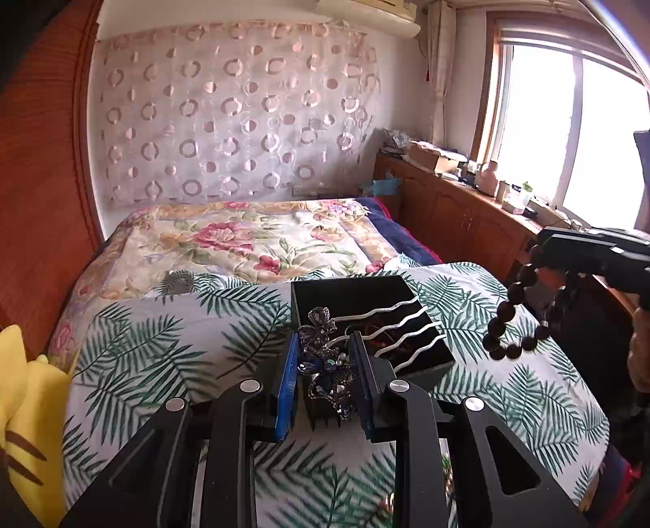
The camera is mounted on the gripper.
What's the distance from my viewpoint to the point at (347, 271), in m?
0.889 metres
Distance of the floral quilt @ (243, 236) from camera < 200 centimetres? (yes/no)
Yes
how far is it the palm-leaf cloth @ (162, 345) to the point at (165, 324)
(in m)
0.033 metres
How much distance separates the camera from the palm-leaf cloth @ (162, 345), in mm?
231 millimetres
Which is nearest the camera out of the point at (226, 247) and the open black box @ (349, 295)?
The open black box @ (349, 295)
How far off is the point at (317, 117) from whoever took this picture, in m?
1.714 metres
